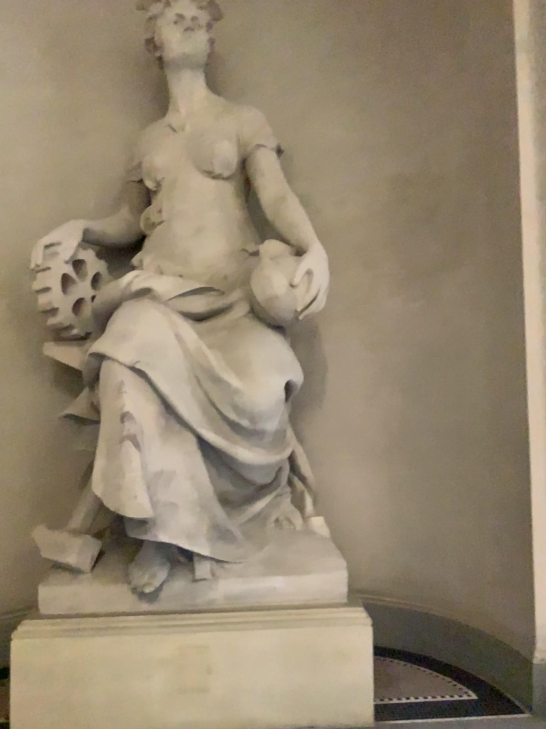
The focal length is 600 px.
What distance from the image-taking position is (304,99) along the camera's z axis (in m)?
3.84

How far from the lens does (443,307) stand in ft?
11.1

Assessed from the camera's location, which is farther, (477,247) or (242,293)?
(477,247)

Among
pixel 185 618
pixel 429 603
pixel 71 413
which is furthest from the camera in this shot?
pixel 429 603

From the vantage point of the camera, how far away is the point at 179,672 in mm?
2631

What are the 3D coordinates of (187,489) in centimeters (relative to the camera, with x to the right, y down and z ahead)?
(-37, 55, 261)

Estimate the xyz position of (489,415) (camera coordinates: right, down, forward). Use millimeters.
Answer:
(1110, 275, 3123)

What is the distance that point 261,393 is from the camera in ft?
8.54

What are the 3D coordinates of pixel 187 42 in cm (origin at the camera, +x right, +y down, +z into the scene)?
(-48, -176, 333)

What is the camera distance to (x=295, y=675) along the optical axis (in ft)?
8.72

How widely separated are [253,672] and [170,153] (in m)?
2.57

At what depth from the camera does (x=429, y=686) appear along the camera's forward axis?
3.00 m

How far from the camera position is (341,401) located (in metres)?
3.71

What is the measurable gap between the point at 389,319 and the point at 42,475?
222 cm

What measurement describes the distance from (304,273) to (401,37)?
1.89 m

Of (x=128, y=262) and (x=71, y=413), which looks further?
(x=128, y=262)

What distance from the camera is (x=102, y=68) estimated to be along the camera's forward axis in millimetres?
3762

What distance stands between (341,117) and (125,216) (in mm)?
1468

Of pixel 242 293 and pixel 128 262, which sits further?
pixel 128 262

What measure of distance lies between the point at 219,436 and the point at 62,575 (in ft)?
3.29

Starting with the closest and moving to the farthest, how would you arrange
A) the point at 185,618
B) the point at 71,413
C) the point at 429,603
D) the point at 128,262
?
1. the point at 185,618
2. the point at 71,413
3. the point at 429,603
4. the point at 128,262

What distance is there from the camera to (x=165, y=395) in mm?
2480

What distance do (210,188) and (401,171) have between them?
118 centimetres
